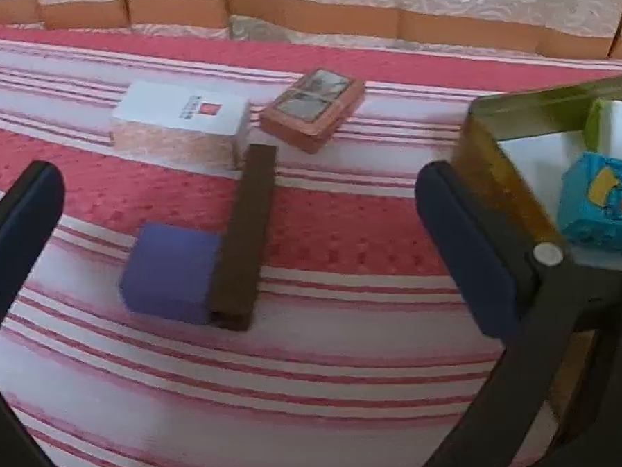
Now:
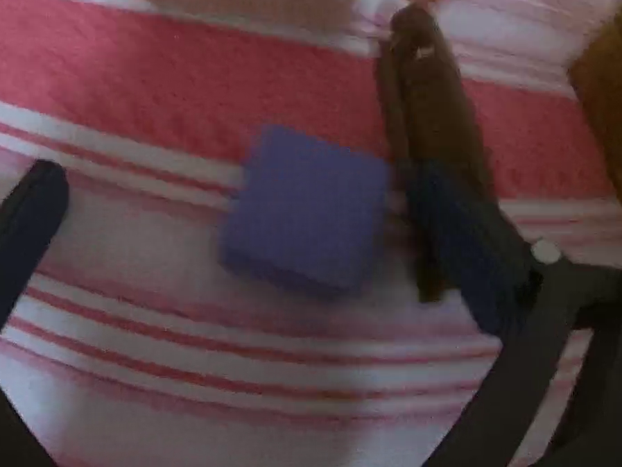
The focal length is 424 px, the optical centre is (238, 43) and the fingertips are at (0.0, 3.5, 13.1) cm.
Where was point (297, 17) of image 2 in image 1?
[199, 158]
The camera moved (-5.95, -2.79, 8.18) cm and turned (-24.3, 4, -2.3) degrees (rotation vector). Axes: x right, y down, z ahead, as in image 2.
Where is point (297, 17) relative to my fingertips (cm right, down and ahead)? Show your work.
Match in image 1: (199, 158)
Lens distortion: small
Corrected for the turn = (199, 158) rotated by (24.3, -4, 2.3) degrees = (169, -27)
Parallax in x = 169 - 297 = -128 px
Pixels from centre = 169 - 238 = -69 px
Depth = (focal length * move right - pixels from centre * move ahead) / parallax = (424 * (-5.95) - (-69) * 8.18) / (-128) = (-2522.8 - (-564.42)) / (-128) = -1958.38 / (-128) = 15.3 cm
Right of the camera = (x - centre x) * depth / focal length = (297 - 238) * 15.3 / 424 = 2.1 cm
Down from the camera = (y - centre y) * depth / focal length = (17 - 43) * 15.3 / 424 = -0.9 cm
Offset = (right, down, depth) - fingertips = (2.1, -0.9, 15.3) - (0.0, 3.5, 13.1) = (2.1, -4.4, 2.2) cm
If I closed now, would that point be between the fingertips? no
